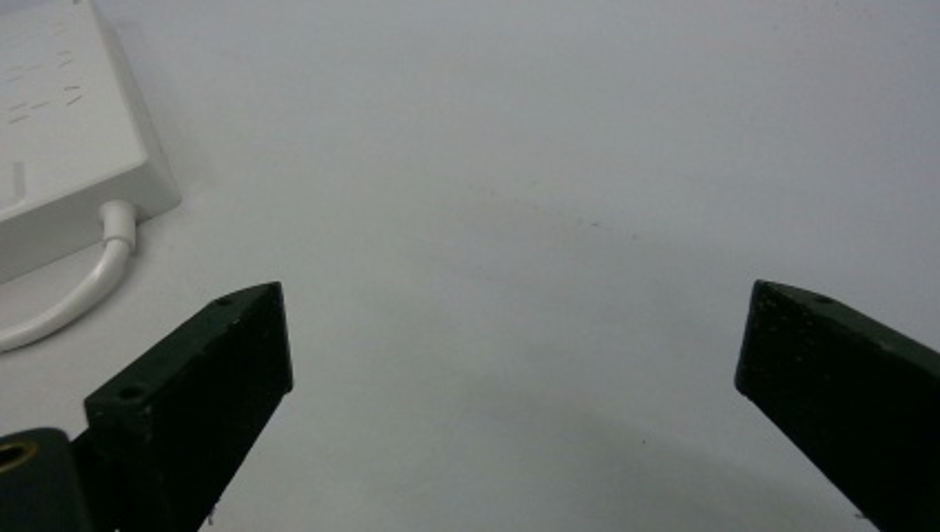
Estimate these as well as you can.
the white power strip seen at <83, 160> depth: 18.7 cm
